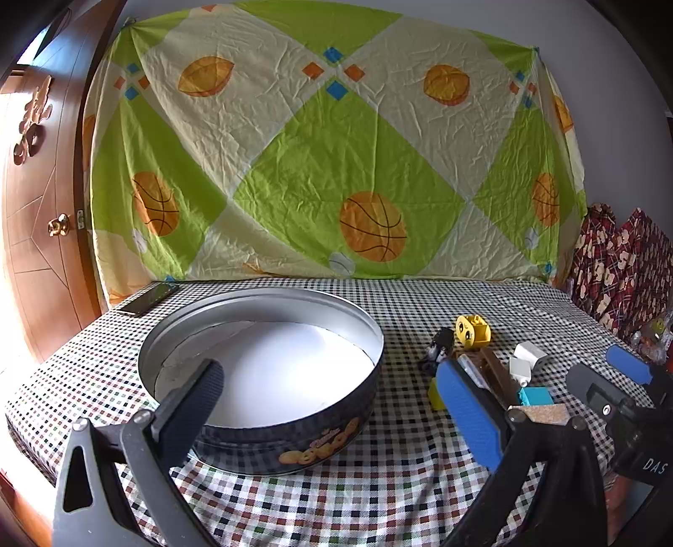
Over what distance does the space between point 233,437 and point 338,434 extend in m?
0.083

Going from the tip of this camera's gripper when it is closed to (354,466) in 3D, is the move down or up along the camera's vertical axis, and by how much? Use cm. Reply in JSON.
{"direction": "down", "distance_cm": 11.7}

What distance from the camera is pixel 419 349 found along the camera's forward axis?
1.139ft

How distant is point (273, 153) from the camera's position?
47.6cm

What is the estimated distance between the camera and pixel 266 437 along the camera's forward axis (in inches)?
5.89

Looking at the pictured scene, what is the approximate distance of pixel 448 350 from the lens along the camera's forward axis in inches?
10.89

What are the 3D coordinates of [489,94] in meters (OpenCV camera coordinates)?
(0.419, -0.504, 0.425)

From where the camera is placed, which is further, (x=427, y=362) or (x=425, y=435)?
(x=427, y=362)

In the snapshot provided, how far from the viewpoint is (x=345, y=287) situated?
0.566 m

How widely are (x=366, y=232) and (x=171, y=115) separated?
546 millimetres

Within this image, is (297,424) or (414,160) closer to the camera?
(297,424)

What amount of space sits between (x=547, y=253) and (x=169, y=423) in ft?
2.898

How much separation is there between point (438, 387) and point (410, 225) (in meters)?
0.501

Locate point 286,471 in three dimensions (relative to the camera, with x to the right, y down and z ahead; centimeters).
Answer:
(-3.5, 14.9, 16.8)

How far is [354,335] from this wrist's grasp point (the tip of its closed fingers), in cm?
21.3

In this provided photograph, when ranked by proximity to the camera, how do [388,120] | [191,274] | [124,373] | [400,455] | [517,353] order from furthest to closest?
[191,274] → [388,120] → [517,353] → [124,373] → [400,455]

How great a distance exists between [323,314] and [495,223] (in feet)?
1.691

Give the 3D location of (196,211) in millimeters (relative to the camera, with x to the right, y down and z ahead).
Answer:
(-303, -174, 515)

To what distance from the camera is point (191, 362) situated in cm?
29.3

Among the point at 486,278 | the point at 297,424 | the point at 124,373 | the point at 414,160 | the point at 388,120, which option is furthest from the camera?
the point at 486,278

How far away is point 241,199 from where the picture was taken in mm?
519

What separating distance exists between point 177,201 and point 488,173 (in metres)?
0.755

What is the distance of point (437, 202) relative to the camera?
532mm

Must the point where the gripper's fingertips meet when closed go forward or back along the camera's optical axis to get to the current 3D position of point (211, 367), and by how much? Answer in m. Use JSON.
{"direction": "back", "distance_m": 0.033}

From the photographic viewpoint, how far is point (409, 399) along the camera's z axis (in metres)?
0.257

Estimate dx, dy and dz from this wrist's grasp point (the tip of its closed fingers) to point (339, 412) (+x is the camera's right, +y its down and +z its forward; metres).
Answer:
(0.008, 0.058, 0.045)

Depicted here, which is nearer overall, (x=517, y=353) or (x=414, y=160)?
(x=517, y=353)
